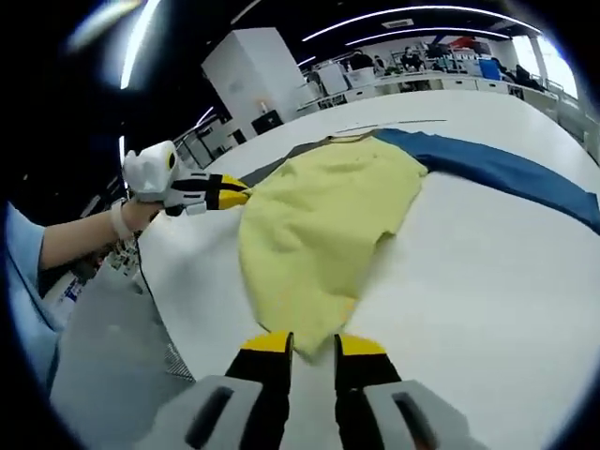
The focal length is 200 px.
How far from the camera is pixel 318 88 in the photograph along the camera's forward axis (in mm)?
2059

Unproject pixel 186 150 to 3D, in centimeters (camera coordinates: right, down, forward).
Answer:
(-381.4, -278.8, 476.3)

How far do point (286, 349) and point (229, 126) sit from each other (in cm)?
383.6

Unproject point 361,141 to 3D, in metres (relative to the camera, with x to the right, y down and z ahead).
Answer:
(0.100, -0.195, 0.343)

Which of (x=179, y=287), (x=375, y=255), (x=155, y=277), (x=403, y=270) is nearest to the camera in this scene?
(x=403, y=270)

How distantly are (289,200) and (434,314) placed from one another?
0.174 m

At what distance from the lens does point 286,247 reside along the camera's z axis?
0.605 feet

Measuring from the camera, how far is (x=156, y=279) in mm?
343

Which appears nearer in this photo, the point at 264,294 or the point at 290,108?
the point at 264,294

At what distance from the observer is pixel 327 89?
75.69 inches

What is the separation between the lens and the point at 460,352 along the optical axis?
7.7 centimetres

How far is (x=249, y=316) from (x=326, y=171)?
205 mm

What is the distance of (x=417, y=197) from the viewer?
7.12 inches

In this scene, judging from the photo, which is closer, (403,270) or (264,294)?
(403,270)

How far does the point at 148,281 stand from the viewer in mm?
363

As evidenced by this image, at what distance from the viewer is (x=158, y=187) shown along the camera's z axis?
7.96 inches

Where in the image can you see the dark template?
[272,169]

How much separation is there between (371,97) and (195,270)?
2366mm
